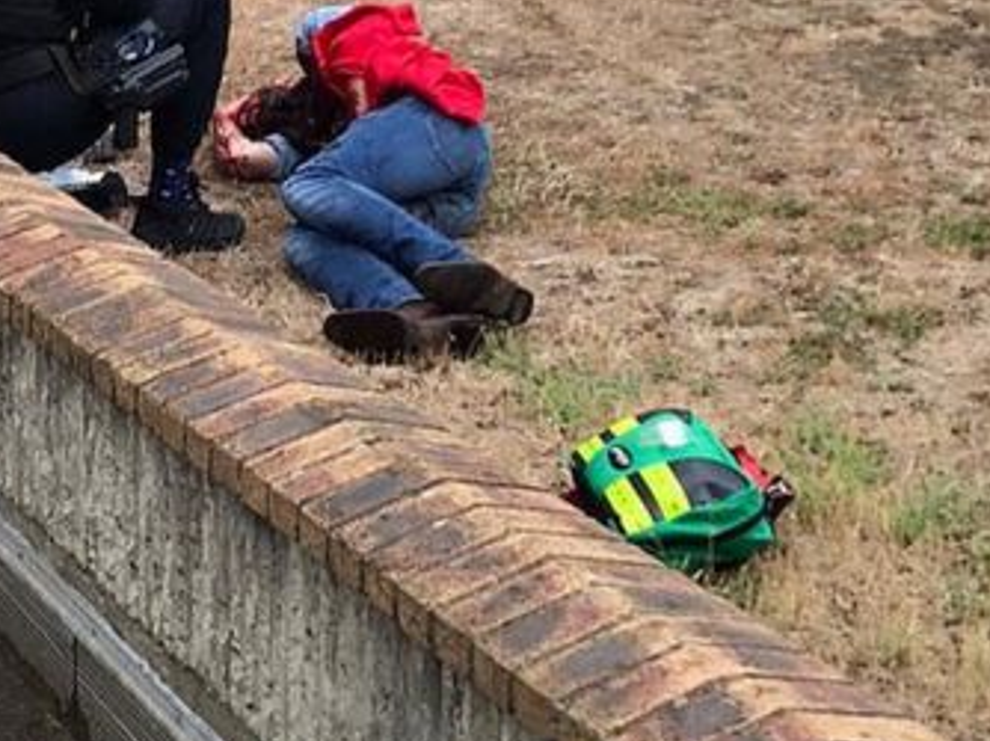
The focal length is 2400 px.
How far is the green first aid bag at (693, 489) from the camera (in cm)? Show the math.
Endpoints: (593, 432), (763, 553)
Actual size ≈ 32.9 cm
Apparent size = √((763 − 593)² + (553 − 432)²) = 209 px
Distance = focal length × actual size ÷ apparent size = 2400 × 32.9 ÷ 209 = 377.8 cm
